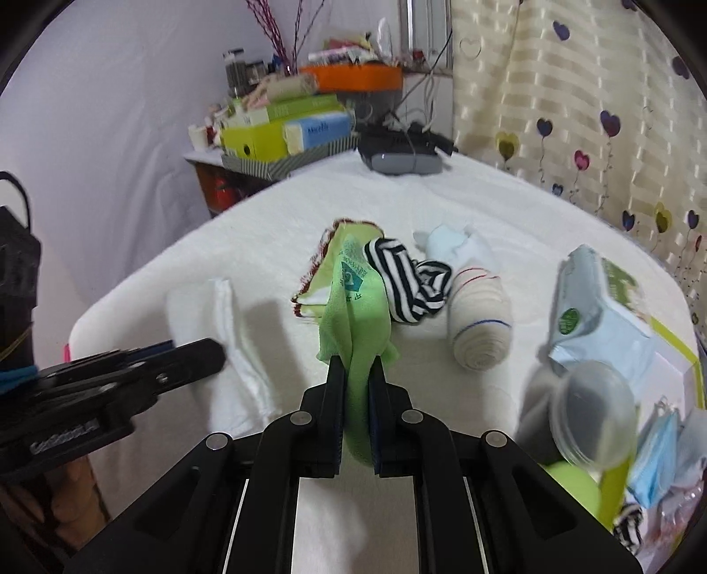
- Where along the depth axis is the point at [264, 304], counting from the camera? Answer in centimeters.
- ~23.5 cm
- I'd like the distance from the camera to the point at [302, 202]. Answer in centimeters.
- ~36.5 cm
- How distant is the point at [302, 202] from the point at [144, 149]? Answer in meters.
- ~0.858 m
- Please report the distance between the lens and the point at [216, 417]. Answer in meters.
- ~0.119 m
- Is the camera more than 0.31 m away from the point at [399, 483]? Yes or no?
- no
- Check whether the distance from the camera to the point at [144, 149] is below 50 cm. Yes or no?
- no
